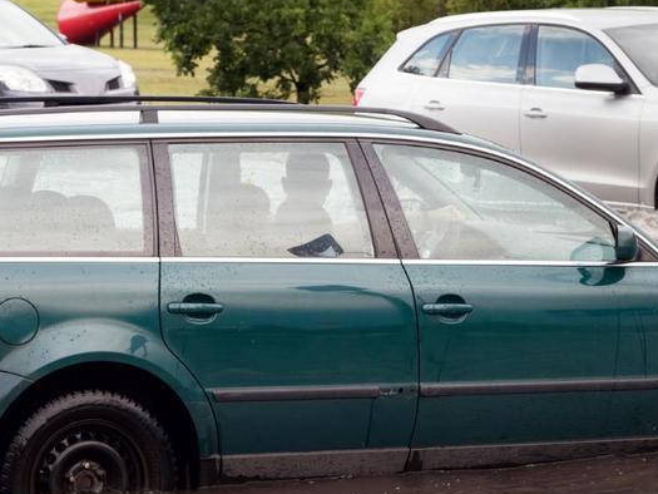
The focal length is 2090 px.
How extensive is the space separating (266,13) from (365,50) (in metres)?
1.59

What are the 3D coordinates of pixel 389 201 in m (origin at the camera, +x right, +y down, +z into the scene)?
(0.22, -0.17, 7.56)

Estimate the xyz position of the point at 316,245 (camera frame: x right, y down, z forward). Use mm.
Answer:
(-44, -7, 7428)

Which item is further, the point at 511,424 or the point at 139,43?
the point at 139,43

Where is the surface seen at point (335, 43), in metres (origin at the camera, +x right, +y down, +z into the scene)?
(0.09, -3.00, 30.76)

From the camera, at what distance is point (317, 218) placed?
7.48 m

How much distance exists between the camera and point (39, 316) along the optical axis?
7.02 meters

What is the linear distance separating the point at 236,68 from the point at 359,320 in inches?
947

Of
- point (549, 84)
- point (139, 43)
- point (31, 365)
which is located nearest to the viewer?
point (31, 365)

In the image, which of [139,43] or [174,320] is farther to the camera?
[139,43]

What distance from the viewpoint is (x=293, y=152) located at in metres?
7.56

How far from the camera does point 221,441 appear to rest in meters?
7.27

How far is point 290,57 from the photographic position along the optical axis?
30934mm

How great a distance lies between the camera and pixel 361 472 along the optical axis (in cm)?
748

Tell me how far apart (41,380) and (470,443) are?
1.58 meters

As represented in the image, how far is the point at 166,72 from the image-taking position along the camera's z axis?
4483 cm

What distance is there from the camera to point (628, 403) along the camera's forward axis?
7708mm

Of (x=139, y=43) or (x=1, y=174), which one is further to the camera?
(x=139, y=43)

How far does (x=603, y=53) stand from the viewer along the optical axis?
16.4 m

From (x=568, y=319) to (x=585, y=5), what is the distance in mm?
24704

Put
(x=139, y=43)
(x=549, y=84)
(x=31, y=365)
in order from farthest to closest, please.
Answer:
(x=139, y=43), (x=549, y=84), (x=31, y=365)

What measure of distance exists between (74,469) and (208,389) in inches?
20.9

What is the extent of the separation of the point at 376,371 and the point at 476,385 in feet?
1.27
